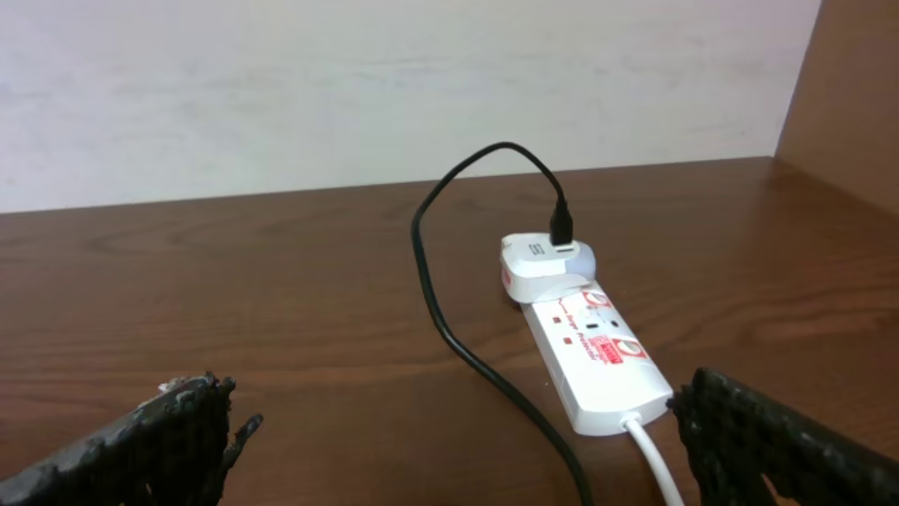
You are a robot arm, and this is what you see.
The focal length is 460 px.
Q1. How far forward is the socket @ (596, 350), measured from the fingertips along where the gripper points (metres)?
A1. Approximately 0.179 metres

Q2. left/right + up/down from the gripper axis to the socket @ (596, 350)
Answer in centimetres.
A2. Right by 10.0 centimetres, down by 11.7 centimetres

